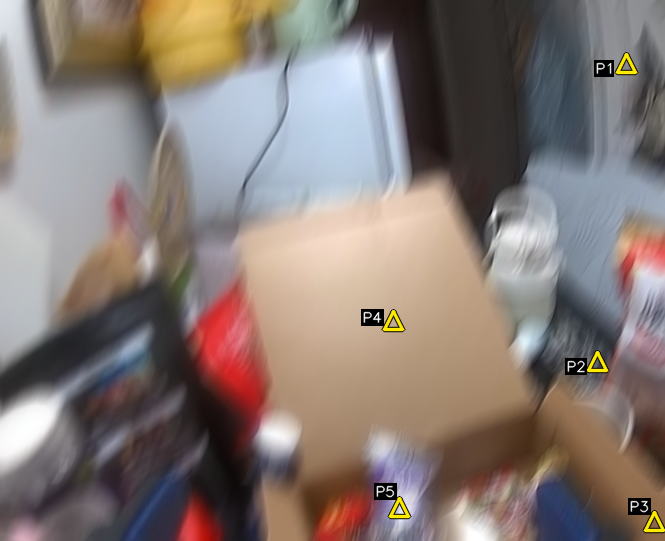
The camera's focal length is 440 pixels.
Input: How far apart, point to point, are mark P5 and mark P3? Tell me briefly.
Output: Around 0.193 meters.
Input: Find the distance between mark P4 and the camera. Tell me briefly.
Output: Depth: 0.397 meters.
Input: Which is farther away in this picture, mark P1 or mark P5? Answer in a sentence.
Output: Mark P1 lies farther out.
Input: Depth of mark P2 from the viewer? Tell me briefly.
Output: Close to 0.521 meters.
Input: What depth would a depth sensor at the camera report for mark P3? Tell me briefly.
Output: Close to 0.209 meters.
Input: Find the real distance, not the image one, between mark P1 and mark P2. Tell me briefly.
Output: 1.741 meters or so.
